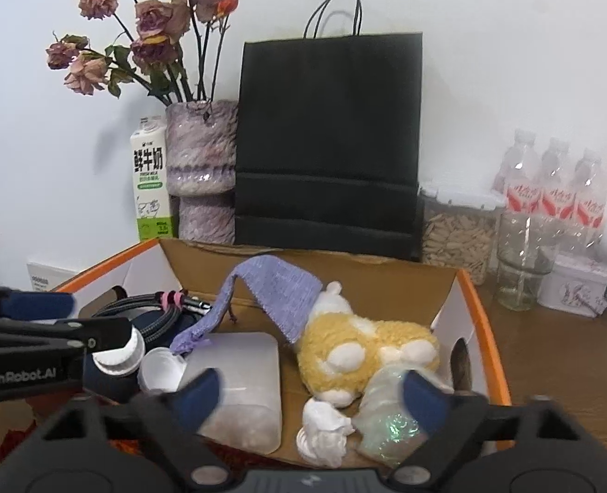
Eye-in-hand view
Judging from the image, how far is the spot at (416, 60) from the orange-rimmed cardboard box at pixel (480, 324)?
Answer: The segment joining the spot at (416, 60) and the orange-rimmed cardboard box at pixel (480, 324) has a length of 31.9 centimeters.
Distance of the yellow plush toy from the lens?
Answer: The z-distance from the camera to the yellow plush toy is 20.5 centimeters.
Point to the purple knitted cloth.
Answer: (275, 292)
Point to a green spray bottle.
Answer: I don't see any green spray bottle in this image.
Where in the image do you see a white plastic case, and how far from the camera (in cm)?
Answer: (242, 389), 18.7 centimeters
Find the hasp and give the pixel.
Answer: I can't spot any hasp.
